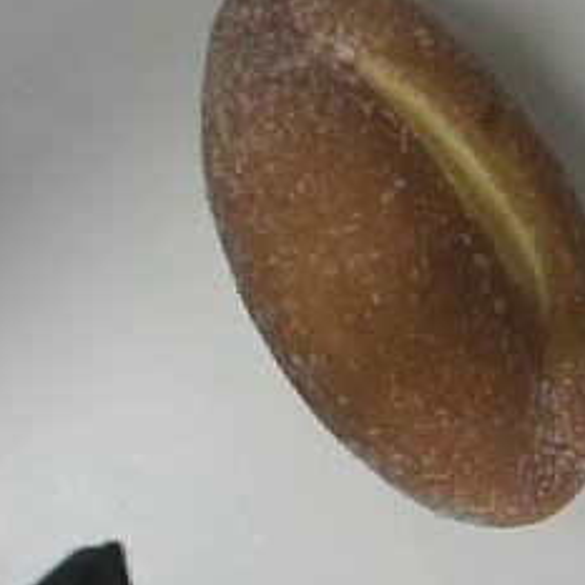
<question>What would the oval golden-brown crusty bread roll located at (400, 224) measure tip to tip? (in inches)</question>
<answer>4.4 in.</answer>
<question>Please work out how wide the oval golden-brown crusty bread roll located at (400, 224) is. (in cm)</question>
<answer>6.0 cm.</answer>
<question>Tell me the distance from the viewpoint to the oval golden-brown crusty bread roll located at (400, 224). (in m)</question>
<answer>0.211 m.</answer>
